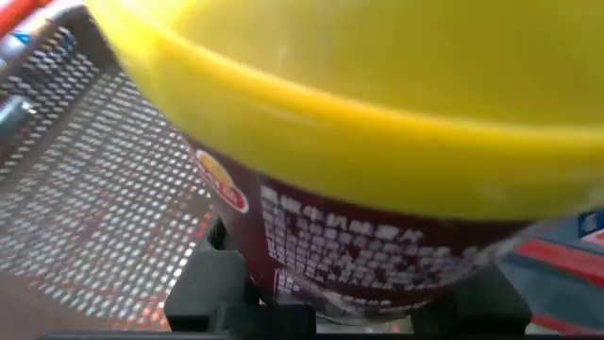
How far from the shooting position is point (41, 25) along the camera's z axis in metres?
0.345

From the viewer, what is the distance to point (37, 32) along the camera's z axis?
0.346 m
